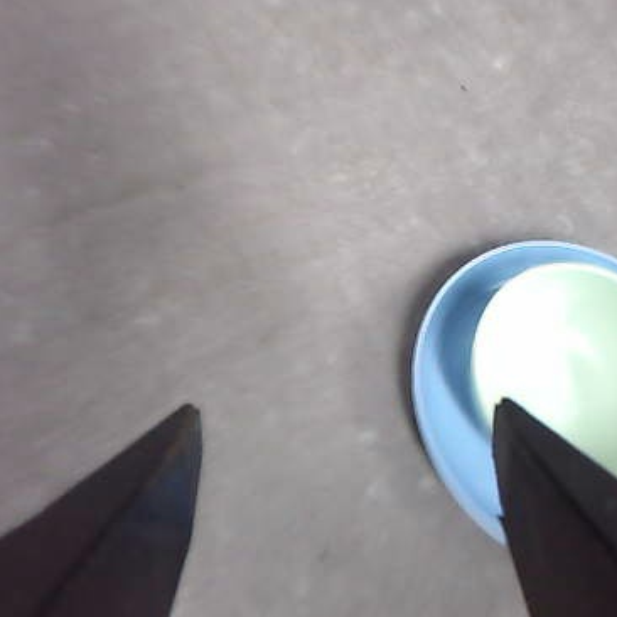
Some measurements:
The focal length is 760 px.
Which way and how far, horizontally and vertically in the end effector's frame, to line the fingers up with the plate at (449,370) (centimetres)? 6.0 to the right, then 16.9 down
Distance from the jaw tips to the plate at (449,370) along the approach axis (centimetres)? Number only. 30.9
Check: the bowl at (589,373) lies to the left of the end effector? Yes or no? no
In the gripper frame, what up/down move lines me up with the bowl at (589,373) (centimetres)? 18.1 down
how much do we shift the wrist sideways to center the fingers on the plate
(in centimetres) 6.0 to the right
